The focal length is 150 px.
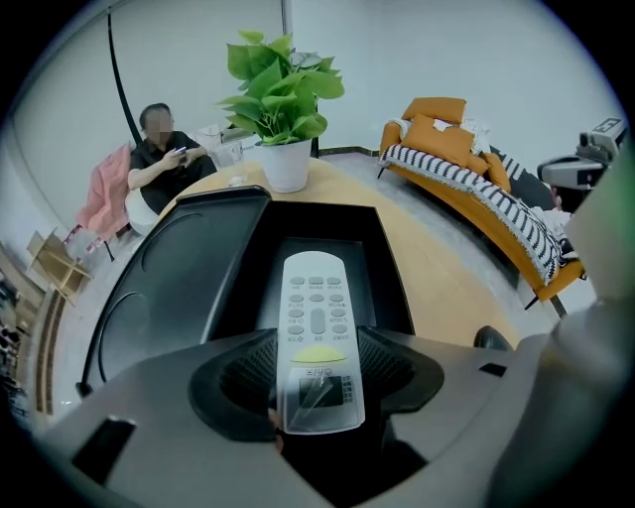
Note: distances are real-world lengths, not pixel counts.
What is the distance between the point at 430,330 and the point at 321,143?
7.221ft

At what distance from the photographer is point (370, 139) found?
1777 millimetres

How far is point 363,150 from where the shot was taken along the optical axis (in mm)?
1898

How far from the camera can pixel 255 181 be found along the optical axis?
34.0 centimetres

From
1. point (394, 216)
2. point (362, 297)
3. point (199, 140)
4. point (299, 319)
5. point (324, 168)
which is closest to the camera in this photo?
point (299, 319)

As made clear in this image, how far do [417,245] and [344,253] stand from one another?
11.6 centimetres

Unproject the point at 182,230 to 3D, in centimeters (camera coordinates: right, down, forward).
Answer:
(-13.9, -2.7, 12.4)

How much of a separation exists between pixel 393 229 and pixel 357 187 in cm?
14.5

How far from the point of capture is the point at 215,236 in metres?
0.12

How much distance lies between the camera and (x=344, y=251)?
0.614 ft

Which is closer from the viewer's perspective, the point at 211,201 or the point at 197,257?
the point at 197,257

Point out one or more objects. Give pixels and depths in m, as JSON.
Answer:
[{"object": "container", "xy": [391, 262], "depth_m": 0.116}, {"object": "remote control", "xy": [315, 307], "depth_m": 0.095}]

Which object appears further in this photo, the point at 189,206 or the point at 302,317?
the point at 189,206

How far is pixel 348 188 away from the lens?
305 millimetres

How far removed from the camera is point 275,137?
0.601 ft

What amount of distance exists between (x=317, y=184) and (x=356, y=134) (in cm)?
219.2

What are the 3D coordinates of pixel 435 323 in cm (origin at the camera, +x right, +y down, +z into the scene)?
(12.8, 7.2, 13.0)

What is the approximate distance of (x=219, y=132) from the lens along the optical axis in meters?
1.12
